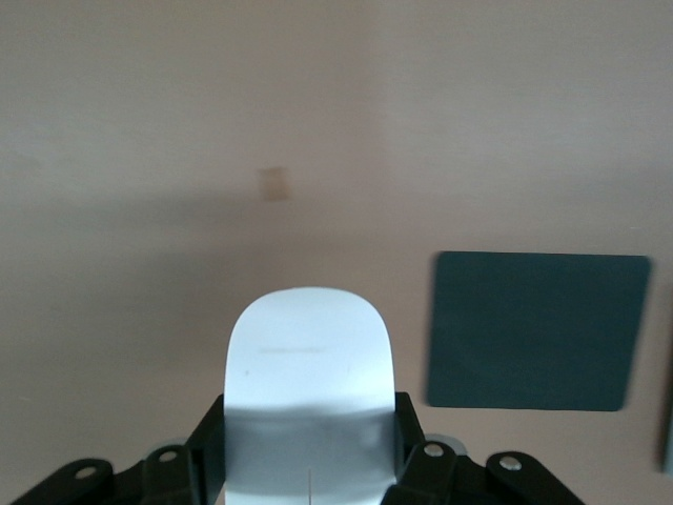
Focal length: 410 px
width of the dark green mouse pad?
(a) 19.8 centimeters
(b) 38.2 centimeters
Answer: (a)
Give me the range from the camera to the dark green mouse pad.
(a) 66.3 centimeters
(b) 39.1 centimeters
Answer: (b)
